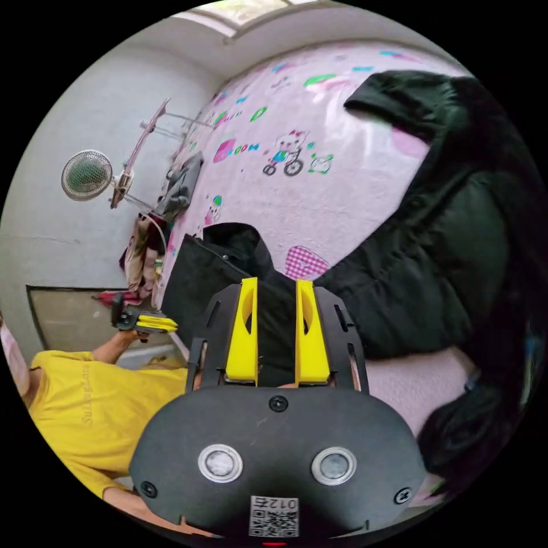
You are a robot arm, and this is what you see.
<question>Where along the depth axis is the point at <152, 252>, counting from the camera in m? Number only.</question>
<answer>1.014</answer>
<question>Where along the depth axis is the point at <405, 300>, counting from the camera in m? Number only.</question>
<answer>0.213</answer>
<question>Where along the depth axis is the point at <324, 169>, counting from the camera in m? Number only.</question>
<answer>0.355</answer>
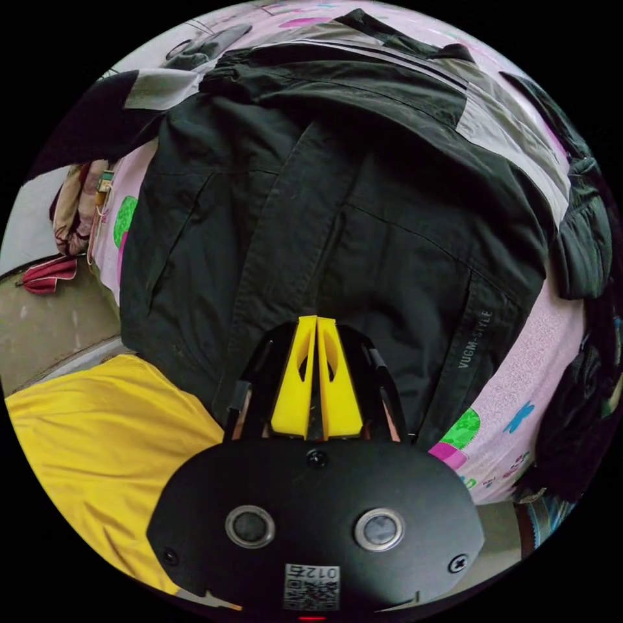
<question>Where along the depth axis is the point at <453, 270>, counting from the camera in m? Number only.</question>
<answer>0.149</answer>
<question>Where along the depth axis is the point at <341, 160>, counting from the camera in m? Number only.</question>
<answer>0.149</answer>
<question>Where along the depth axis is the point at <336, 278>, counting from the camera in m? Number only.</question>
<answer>0.183</answer>
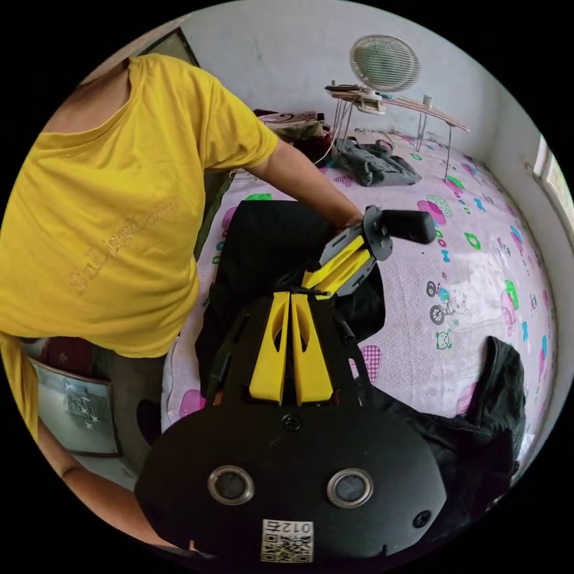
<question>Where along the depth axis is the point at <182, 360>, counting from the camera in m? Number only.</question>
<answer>0.525</answer>
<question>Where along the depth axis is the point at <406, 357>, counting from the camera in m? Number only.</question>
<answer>0.416</answer>
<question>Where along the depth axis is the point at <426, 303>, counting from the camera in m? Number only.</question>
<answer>0.457</answer>
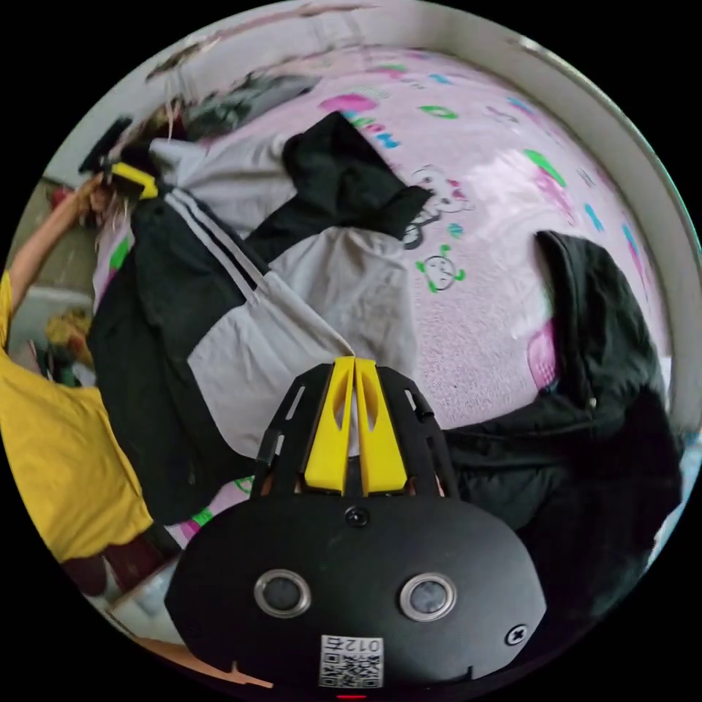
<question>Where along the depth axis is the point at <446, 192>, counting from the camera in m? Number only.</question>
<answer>0.292</answer>
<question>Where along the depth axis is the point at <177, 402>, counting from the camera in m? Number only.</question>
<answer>0.289</answer>
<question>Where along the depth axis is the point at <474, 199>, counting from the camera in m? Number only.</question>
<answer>0.289</answer>
